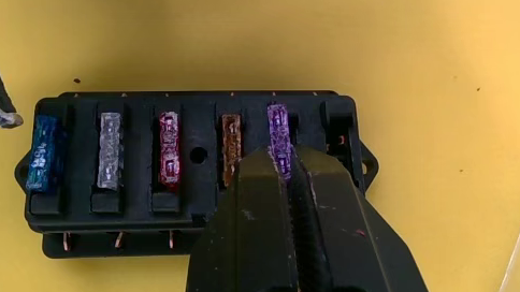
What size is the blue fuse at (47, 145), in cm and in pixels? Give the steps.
Actual span ≈ 2.0 cm
Edges: (41, 191), (52, 116)
Apparent span = √((52 - 41)² + (191 - 116)²) = 76 px
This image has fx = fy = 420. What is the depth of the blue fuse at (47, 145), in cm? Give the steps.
Depth = focal length × actual span / apparent span = 420 × 2.0 / 76 = 11.1 cm
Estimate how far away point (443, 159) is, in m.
0.146
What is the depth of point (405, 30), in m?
0.160
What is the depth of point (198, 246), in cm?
6.5
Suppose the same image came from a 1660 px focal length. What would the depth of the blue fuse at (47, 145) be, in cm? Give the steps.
Depth = focal length × actual span / apparent span = 1660 × 2.0 / 76 = 43.7 cm
